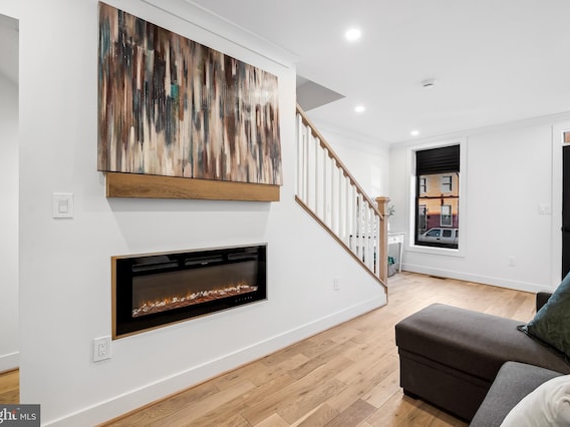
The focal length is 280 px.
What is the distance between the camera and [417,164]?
5.59 metres

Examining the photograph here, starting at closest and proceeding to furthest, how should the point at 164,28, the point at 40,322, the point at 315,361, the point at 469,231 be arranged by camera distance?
the point at 40,322 → the point at 164,28 → the point at 315,361 → the point at 469,231

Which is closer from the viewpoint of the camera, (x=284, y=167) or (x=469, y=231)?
(x=284, y=167)

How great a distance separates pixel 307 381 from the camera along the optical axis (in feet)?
6.63

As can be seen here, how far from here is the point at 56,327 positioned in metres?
1.51

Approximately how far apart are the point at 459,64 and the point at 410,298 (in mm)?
2866

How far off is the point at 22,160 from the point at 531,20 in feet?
10.9

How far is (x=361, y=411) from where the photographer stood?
1.72m

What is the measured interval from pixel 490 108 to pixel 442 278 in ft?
9.40

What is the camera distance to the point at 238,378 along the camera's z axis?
207 centimetres

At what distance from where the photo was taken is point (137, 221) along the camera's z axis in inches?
69.6

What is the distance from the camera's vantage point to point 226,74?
6.89 ft

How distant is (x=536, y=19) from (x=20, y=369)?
3.84 m

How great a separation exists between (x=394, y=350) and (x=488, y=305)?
6.54 feet

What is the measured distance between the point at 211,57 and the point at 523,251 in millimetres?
4965

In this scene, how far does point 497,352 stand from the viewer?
4.79 ft

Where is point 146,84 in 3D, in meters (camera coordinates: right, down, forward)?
(-0.83, -0.78, 1.74)

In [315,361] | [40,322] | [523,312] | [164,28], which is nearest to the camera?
[40,322]

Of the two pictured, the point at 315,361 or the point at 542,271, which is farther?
the point at 542,271

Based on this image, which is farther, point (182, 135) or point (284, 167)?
point (284, 167)

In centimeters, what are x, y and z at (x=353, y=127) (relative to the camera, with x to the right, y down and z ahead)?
(116, -143, 473)

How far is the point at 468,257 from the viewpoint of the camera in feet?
15.7

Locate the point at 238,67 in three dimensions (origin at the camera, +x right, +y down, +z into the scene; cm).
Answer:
(-35, -111, 217)
